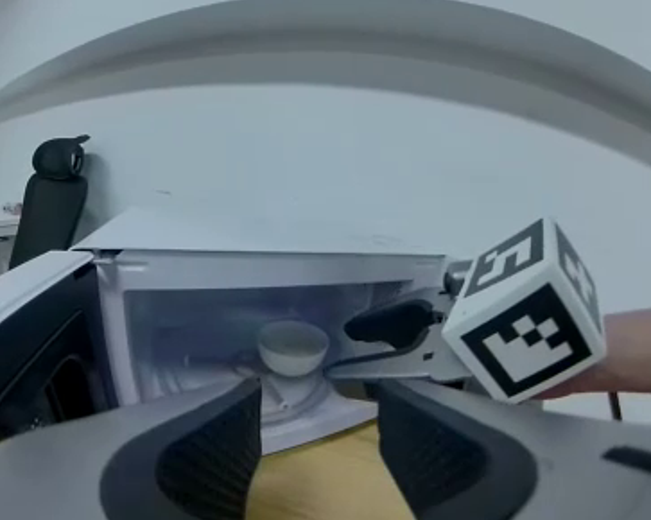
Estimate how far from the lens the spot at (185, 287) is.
Roughly 18.4 centimetres
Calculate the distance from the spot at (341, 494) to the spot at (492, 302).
Roughly 28.5 centimetres
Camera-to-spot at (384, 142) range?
Roughly 62.7 centimetres
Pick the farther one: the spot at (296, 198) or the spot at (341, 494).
The spot at (296, 198)
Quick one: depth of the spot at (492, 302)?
Roughly 11.3 centimetres
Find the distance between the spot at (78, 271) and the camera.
Roughly 11.4 centimetres
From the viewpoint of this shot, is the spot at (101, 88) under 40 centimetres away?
No
